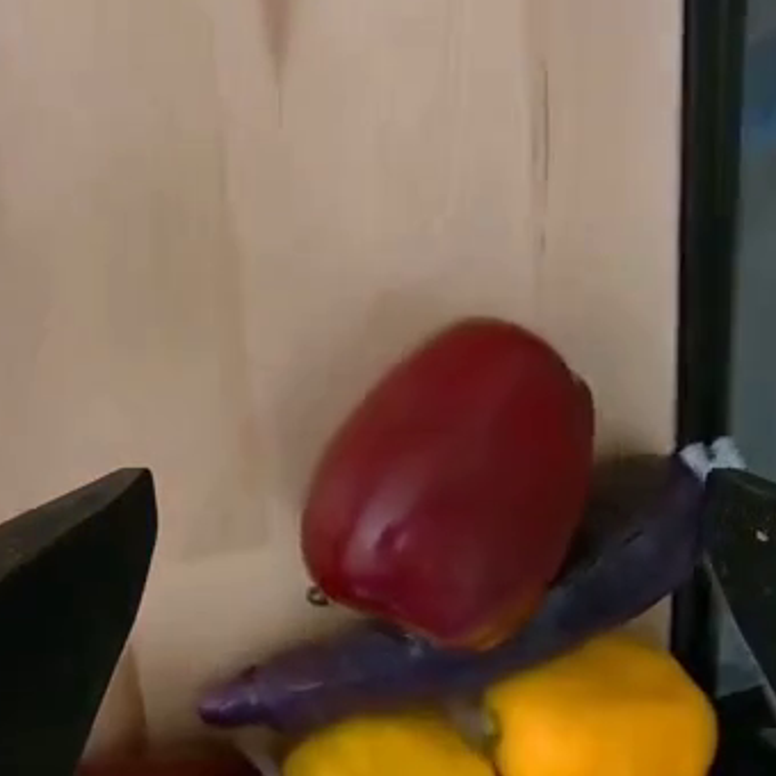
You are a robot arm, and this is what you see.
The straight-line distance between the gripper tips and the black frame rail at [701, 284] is 17.1cm.
